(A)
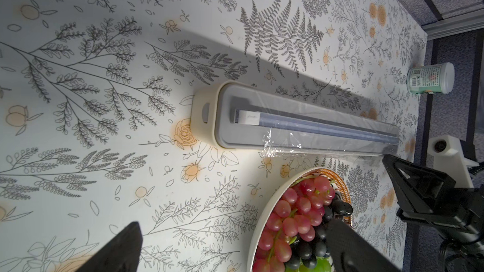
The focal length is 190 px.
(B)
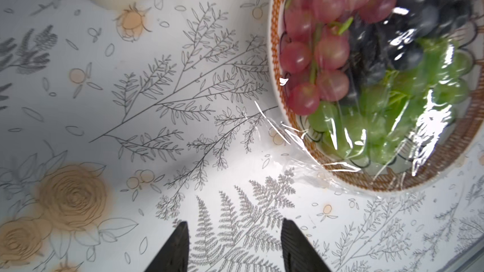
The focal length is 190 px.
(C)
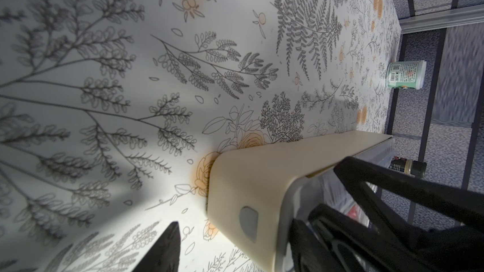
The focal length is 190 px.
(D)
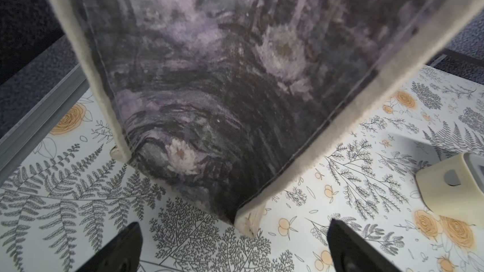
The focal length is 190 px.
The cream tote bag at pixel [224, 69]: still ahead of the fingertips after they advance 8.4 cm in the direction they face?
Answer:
no
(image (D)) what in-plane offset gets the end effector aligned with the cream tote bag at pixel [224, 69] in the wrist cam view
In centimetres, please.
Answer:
0.6 to the left; 5.9 up
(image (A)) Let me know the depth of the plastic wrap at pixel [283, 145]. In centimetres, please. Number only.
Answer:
17.8
